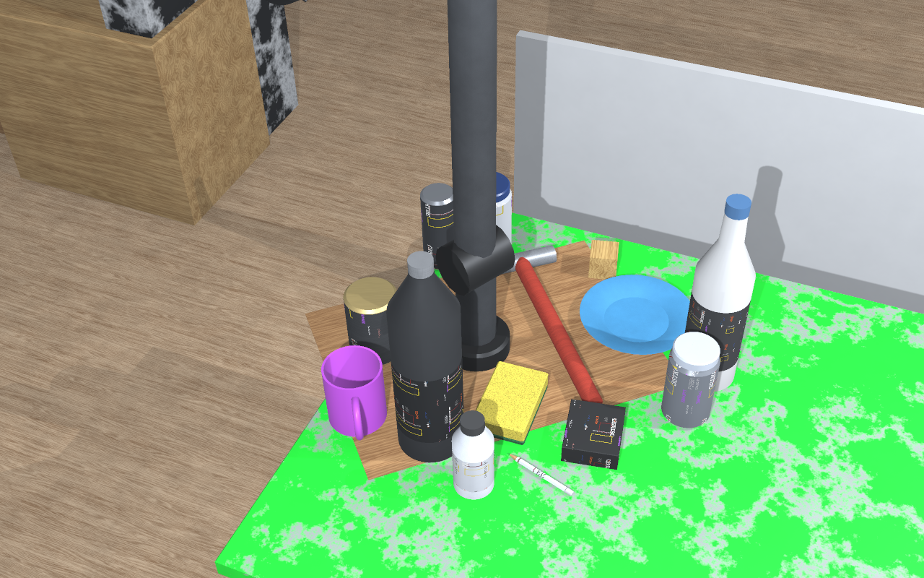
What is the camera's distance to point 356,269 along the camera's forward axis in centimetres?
265.4

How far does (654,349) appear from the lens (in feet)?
5.087

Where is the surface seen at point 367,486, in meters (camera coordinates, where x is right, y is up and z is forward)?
(-0.120, -0.251, 1.405)

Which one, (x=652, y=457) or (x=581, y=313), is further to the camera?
(x=581, y=313)

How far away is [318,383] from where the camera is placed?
238.5 centimetres

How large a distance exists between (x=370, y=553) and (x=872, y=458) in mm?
653

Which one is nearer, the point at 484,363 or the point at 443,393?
the point at 443,393

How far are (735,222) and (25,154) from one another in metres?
2.139

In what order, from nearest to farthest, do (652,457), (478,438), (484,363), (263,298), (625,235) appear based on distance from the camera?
(478,438)
(652,457)
(484,363)
(625,235)
(263,298)

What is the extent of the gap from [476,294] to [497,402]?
14.6 centimetres

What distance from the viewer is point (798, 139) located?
1840 mm

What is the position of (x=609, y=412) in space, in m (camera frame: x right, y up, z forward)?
(0.194, -0.162, 1.447)

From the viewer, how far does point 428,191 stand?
1.633 m

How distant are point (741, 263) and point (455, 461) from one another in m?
0.431

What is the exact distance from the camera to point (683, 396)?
1.418m

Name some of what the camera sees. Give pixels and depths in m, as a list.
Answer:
- plate (634, 313): 1.618 m

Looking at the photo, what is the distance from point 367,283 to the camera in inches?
59.89

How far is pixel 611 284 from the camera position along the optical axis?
5.417ft
